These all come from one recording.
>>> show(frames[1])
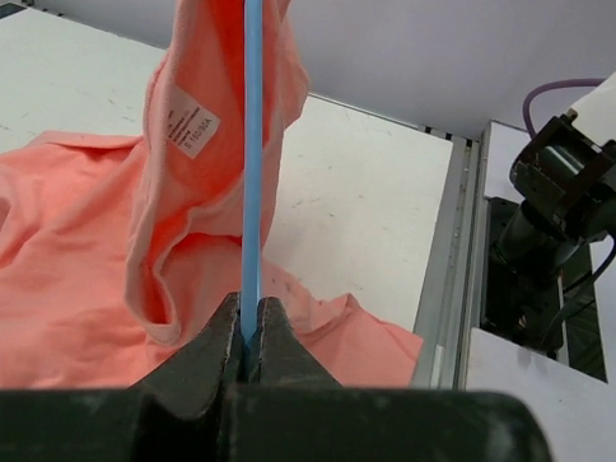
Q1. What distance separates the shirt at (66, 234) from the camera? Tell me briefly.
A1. Roughly 400 millimetres from the viewpoint.

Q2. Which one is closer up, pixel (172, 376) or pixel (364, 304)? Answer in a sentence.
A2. The closer one is pixel (172, 376).

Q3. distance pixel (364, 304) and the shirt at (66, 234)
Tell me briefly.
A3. Looks like 258 millimetres.

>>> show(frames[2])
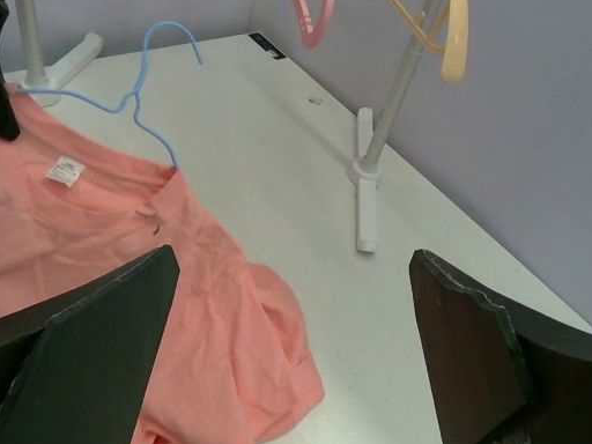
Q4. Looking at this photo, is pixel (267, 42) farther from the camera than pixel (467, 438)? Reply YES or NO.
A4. YES

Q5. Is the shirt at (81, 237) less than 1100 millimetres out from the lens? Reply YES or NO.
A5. YES

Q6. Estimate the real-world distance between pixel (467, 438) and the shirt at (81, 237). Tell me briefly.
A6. Approximately 420 millimetres.

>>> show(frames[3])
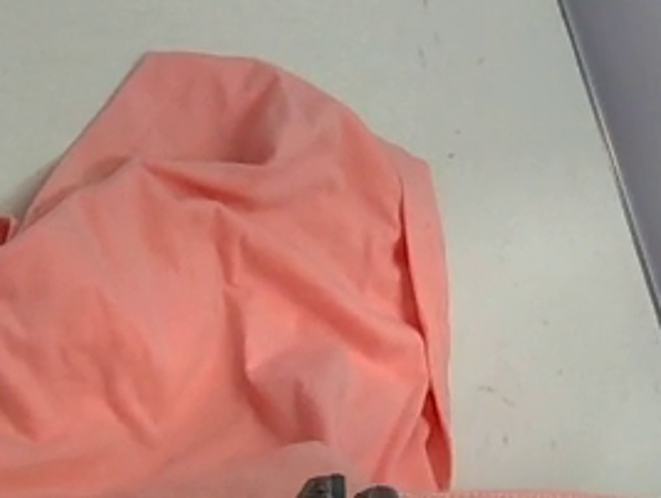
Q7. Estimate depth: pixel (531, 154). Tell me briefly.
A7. 738 millimetres or so.

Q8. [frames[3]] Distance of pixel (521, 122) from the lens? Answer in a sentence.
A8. The depth is 738 millimetres.

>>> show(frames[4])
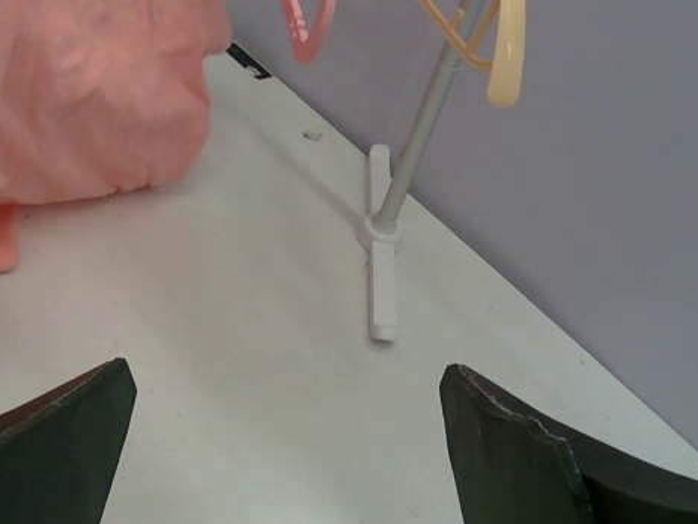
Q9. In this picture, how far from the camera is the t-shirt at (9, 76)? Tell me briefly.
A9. Somewhere near 498 millimetres.

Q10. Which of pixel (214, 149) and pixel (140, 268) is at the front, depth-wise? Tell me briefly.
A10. Going with pixel (140, 268).

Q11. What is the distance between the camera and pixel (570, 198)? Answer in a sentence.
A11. Pixel (570, 198) sits about 744 millimetres away.

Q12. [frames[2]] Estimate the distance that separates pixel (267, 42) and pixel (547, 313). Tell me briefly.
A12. Around 811 millimetres.

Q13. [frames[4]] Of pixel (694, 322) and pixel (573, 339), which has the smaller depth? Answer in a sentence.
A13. Pixel (694, 322) is in front.

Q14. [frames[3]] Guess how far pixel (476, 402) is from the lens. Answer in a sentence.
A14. The depth is 630 millimetres.

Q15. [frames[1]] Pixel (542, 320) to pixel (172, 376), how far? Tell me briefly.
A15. About 443 millimetres.

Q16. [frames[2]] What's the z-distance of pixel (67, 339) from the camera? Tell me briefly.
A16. 85 millimetres or so.

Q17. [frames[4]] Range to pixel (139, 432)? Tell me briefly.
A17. About 520 millimetres from the camera.

